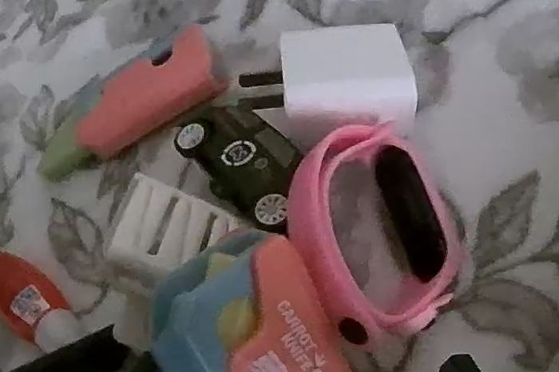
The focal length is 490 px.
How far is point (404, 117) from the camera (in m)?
0.152
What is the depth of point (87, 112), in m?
0.201
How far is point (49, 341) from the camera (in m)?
0.165
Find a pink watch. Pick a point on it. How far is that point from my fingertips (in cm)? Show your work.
Where the fingertips would meet: pixel (306, 365), depth ≈ 12.9 cm
Pink watch: pixel (411, 198), depth ≈ 14.4 cm
Ahead = object depth - fingertip depth = 14.4 - 12.9 = 1.5 cm
Right of the fingertips ≈ 3.1 cm
Down from the fingertips ≈ -4.6 cm
Distance = sqrt(ahead^2 + right^2 + down^2) = sqrt(1.5^2 + 3.1^2 + (-4.6)^2) = 5.7 cm
